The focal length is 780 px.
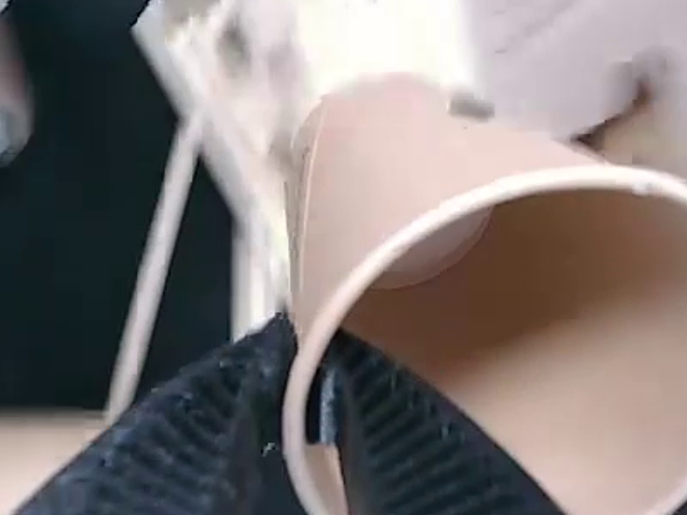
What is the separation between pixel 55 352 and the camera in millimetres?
280

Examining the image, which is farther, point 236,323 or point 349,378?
point 236,323

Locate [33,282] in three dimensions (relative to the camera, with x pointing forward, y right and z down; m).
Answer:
(0.279, -0.110, 0.009)

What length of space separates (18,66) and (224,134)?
0.249 feet

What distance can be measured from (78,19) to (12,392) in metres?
0.135

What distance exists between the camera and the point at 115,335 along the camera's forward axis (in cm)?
28.4

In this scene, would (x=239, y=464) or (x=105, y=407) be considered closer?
(x=239, y=464)

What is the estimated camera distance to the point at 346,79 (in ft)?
0.984

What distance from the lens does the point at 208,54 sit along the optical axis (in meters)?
0.291

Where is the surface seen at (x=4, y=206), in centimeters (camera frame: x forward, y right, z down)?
(27.7, -12.0, -1.8)

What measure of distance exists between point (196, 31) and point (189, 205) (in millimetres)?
65

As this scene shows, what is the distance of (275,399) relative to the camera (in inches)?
4.82

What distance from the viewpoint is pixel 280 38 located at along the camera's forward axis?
296mm

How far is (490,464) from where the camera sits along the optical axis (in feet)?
0.330

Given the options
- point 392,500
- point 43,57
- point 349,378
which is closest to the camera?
point 392,500

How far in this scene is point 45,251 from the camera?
280mm

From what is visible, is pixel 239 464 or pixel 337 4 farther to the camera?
pixel 337 4

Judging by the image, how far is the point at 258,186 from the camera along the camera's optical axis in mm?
294

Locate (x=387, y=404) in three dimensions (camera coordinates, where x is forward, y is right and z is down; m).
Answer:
(0.114, 0.006, 0.021)

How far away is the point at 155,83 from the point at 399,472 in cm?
22.2

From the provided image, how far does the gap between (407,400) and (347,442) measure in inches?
0.41

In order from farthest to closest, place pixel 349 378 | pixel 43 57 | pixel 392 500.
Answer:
pixel 43 57 > pixel 349 378 > pixel 392 500
